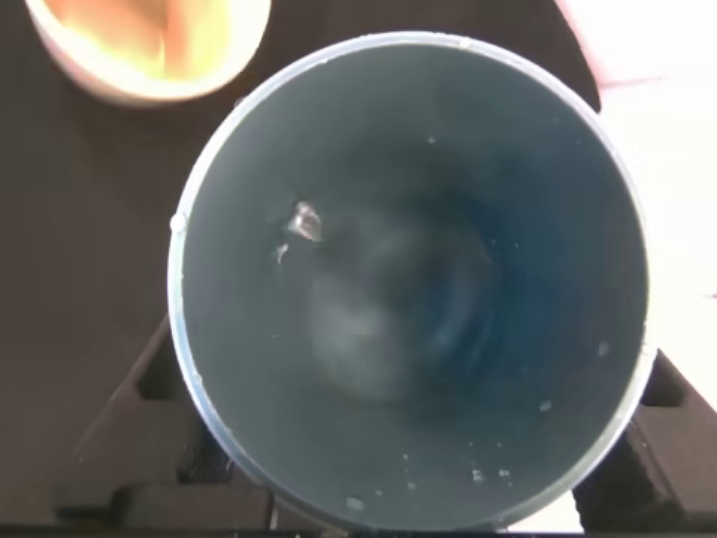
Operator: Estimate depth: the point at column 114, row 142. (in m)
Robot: 0.249
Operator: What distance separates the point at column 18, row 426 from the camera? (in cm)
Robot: 24.4
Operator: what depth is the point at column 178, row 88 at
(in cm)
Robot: 17.2
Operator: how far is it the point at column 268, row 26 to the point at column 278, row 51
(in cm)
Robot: 1.5
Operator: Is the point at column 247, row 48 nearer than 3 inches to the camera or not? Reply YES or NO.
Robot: NO
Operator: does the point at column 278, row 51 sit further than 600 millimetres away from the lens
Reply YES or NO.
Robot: NO
